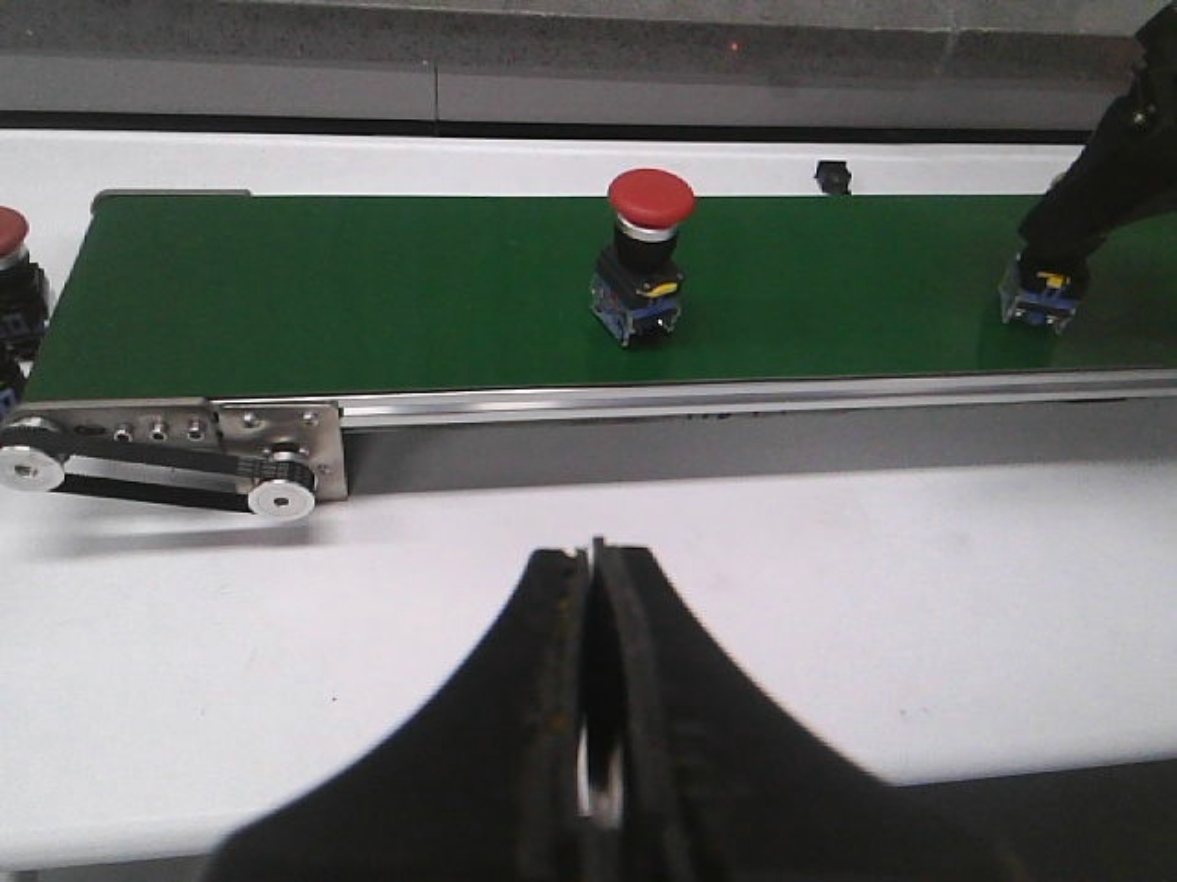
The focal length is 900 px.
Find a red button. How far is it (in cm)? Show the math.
Position in the image: (651, 197)
Opposite edges: (609, 199), (694, 199)
Span in pixels = 694 - 609 = 85 px
Real span ≈ 3.6 cm
Distance from the camera = focal length · real span / span in pixels = 900 · 3.6 / 85 = 38.1 cm
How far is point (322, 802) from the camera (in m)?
0.062
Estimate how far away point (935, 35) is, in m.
0.649
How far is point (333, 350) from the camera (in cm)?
40.9
